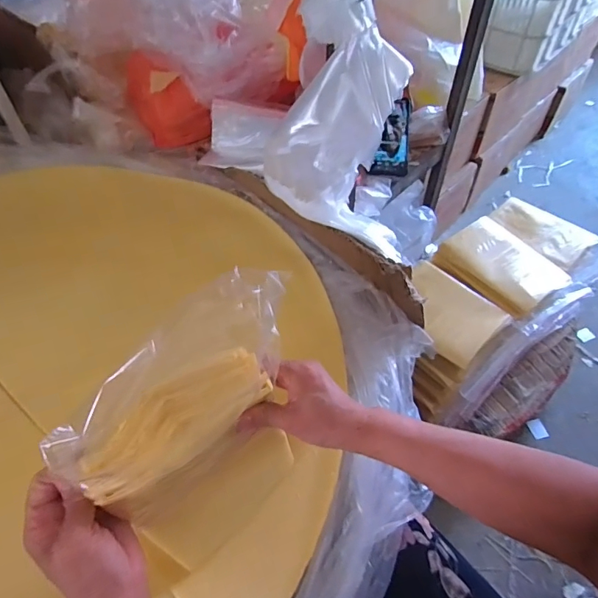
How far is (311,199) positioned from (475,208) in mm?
1068

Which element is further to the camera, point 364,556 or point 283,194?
point 283,194

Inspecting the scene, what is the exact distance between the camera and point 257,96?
2.485 feet

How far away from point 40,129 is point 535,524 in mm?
944

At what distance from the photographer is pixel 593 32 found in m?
1.493

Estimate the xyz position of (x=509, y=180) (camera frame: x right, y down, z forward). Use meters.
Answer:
(0.775, -0.437, 1.572)

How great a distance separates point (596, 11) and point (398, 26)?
1250 mm

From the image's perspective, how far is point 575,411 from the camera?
1.033 metres

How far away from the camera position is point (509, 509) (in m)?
0.337

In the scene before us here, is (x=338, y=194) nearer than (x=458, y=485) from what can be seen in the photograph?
No

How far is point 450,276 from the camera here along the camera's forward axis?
0.821 meters

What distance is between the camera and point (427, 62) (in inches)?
31.18

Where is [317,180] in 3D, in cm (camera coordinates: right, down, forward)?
(2.3, -14.4, 52.1)

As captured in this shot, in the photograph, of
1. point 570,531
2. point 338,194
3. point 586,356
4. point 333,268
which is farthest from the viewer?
point 586,356

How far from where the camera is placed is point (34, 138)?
0.802 metres

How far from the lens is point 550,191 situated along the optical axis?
1.564m

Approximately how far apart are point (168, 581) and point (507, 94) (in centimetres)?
139.2

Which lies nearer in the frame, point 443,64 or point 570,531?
point 570,531

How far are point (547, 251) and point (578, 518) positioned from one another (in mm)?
688

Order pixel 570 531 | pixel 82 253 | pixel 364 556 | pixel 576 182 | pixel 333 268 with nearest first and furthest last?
pixel 570 531
pixel 364 556
pixel 333 268
pixel 82 253
pixel 576 182

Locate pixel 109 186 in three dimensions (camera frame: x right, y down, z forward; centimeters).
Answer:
(-33.1, -19.7, 75.8)

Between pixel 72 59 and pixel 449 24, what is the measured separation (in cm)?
71.2

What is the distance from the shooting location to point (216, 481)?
1.562 feet
